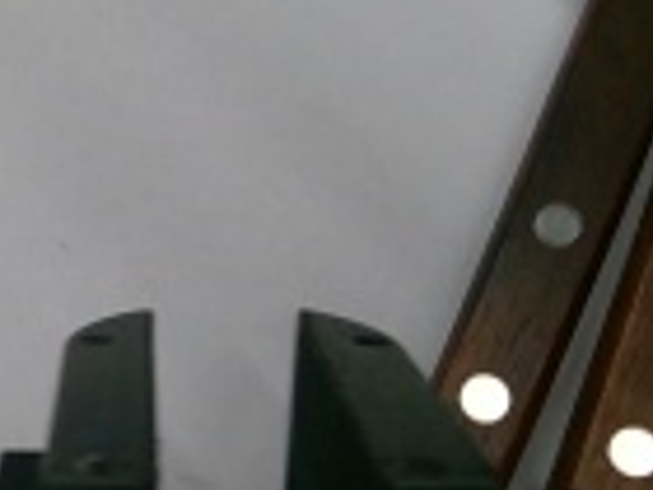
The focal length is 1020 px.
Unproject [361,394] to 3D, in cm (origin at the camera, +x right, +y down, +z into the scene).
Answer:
(0.3, 1.2, 8.5)

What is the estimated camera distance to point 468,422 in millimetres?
128

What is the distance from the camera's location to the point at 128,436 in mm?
75

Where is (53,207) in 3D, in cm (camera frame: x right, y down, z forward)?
(-4.1, -0.6, 14.8)

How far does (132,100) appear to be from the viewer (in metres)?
0.159

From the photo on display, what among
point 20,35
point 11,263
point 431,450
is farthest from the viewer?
point 20,35

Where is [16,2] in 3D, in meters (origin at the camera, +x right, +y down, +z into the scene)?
(-0.052, -0.041, 0.167)

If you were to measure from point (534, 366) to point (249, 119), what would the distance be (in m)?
0.057

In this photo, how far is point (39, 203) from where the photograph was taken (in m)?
0.149

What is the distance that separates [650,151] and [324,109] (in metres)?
0.047

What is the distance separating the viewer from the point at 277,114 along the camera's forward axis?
15.9 centimetres

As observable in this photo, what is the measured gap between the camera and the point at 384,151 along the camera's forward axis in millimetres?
156

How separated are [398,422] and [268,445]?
56mm

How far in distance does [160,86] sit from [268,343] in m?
0.047

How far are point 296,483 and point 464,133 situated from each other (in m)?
0.078

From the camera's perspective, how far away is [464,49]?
166 mm

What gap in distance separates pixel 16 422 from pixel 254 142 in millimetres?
55

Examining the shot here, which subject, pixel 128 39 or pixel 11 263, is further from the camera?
pixel 128 39

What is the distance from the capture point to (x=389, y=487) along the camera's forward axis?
73 millimetres

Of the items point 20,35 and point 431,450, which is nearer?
point 431,450

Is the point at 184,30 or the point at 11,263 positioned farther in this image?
the point at 184,30

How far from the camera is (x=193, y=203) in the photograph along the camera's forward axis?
0.493 ft

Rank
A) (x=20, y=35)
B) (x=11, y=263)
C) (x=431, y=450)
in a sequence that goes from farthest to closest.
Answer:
(x=20, y=35), (x=11, y=263), (x=431, y=450)
